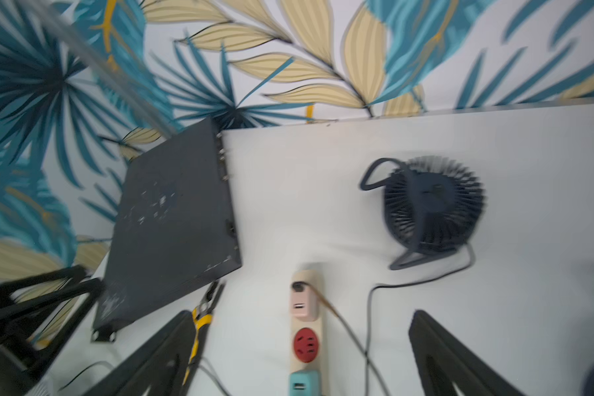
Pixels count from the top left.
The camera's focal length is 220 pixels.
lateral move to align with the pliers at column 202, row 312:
7 inches to the left
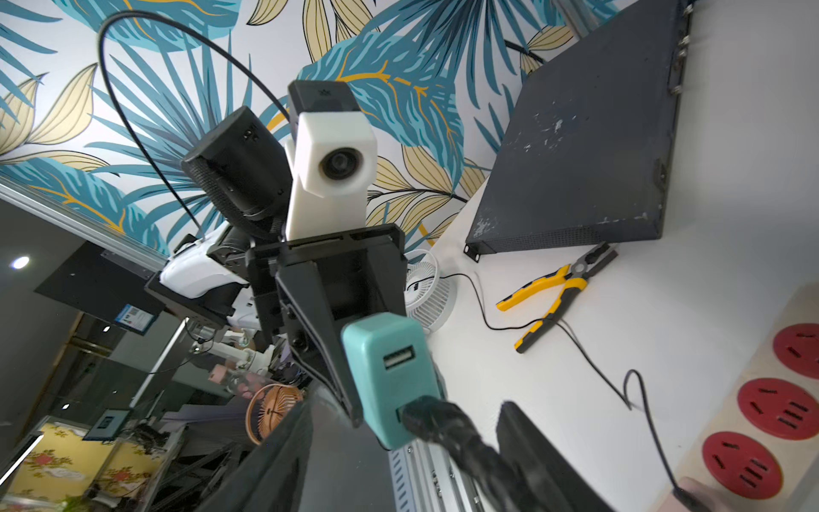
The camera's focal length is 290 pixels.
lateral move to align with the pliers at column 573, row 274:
9 inches to the right
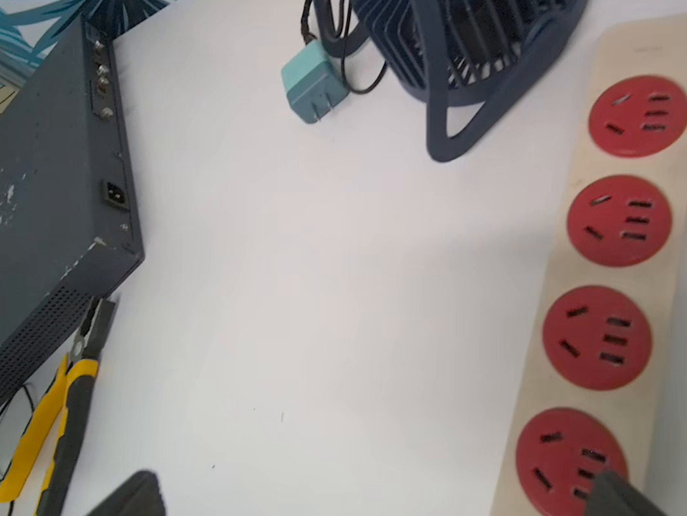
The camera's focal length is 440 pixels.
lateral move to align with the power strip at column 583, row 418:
3 inches to the right
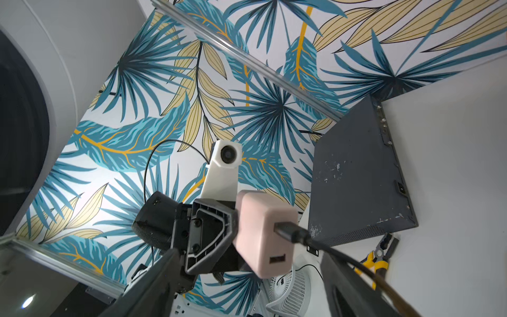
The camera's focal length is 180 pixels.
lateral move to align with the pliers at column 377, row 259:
10 inches to the right
